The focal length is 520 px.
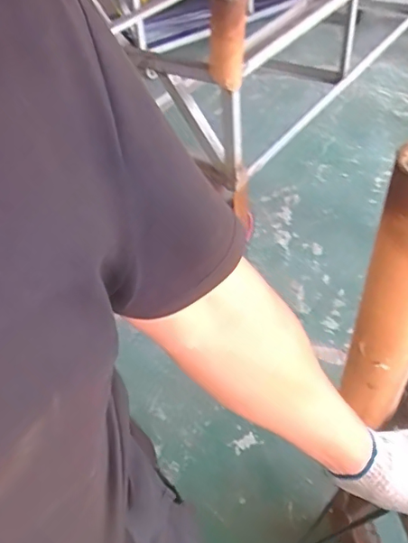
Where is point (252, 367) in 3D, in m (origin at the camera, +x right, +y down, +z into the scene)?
(0.041, 0.082, 0.439)

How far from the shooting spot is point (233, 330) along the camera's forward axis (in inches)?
16.75

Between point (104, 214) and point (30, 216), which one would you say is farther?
point (104, 214)

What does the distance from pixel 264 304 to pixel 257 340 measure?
0.031 metres

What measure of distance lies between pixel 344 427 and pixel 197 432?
3.624 feet

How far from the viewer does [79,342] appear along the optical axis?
0.241 metres

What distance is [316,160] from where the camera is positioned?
7.809ft

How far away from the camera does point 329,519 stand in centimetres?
114.4

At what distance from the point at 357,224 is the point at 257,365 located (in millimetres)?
1756

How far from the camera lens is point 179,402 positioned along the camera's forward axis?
5.239ft

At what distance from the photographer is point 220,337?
423 millimetres

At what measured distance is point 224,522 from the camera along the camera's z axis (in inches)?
52.18

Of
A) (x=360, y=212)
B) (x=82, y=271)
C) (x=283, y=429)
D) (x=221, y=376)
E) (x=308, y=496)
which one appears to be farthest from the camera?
(x=360, y=212)

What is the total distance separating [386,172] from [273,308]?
1997 mm

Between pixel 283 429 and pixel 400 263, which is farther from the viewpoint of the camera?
pixel 400 263

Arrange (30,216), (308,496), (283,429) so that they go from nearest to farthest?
1. (30,216)
2. (283,429)
3. (308,496)

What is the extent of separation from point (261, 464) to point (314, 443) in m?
1.026

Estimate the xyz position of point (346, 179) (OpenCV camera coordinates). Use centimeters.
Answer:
(62.8, -40.4, 231.3)

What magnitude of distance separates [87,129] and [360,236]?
1.894m

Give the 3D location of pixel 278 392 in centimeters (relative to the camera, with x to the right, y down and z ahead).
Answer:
(6.5, 10.6, 45.1)

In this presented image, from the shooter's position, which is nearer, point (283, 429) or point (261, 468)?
point (283, 429)

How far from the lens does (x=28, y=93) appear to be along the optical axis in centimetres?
21.9

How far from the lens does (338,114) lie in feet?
8.753
